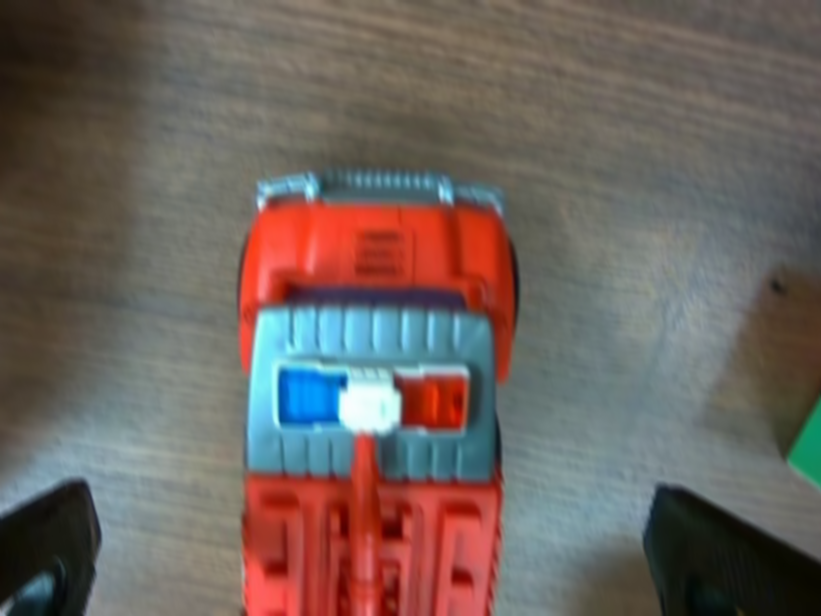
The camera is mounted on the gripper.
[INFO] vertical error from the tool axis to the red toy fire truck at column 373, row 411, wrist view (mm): up by 20
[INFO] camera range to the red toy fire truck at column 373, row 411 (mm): 87
